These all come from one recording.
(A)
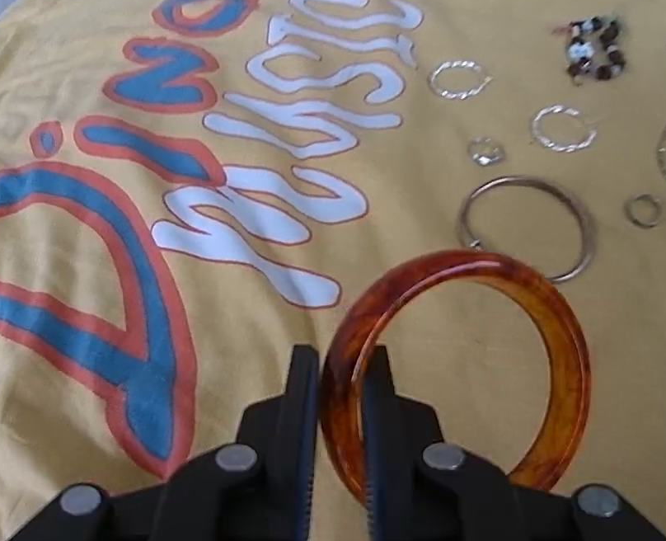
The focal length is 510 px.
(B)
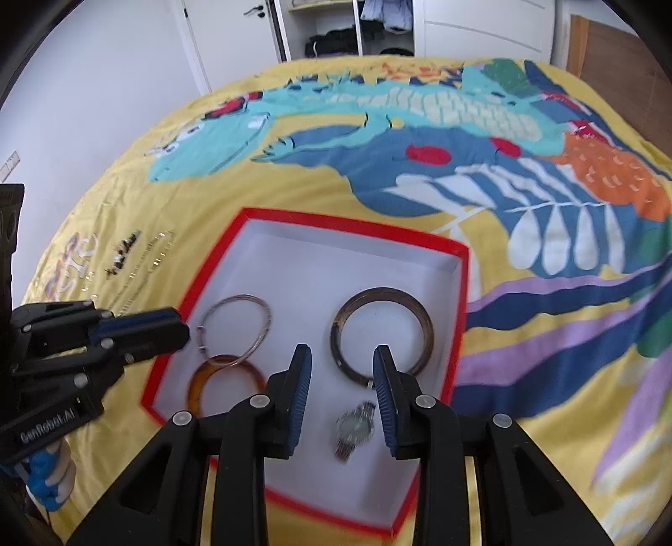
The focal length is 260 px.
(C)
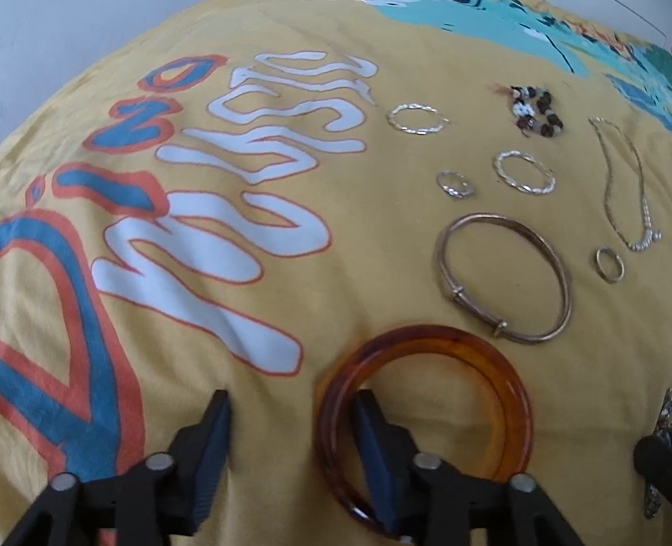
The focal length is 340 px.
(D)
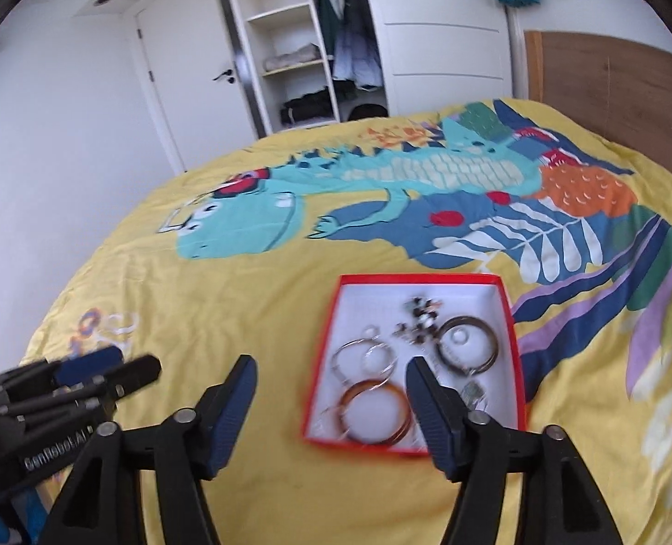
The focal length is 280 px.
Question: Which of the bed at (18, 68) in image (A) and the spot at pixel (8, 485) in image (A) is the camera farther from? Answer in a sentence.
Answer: Comparing the bed at (18, 68) in image (A) with the spot at pixel (8, 485) in image (A), the object at greater depth is the bed at (18, 68) in image (A).

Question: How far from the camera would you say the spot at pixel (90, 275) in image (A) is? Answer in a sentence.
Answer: Seen from the camera, the spot at pixel (90, 275) in image (A) lies at a depth of 25.1 centimetres.

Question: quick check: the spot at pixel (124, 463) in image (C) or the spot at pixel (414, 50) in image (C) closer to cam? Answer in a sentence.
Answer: Out of the spot at pixel (124, 463) in image (C) and the spot at pixel (414, 50) in image (C), closest to the camera is the spot at pixel (124, 463) in image (C).

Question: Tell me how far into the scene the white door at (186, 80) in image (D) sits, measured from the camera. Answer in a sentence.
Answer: The camera is separated from the white door at (186, 80) in image (D) by 156.1 centimetres.

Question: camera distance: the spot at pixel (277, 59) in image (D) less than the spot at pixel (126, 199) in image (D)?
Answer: Yes

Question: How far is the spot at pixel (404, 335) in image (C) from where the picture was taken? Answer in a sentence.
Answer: From the lens, the spot at pixel (404, 335) in image (C) is about 11.2 centimetres away.

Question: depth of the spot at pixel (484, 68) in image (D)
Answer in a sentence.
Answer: The spot at pixel (484, 68) in image (D) sits 107.0 centimetres from the camera.

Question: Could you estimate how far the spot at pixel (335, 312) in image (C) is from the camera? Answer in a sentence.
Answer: The photo places the spot at pixel (335, 312) in image (C) at a depth of 11.9 centimetres.

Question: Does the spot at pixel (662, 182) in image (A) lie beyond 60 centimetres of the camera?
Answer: No

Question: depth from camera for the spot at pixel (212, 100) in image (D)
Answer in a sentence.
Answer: The spot at pixel (212, 100) in image (D) lies at roughly 165.6 centimetres from the camera.

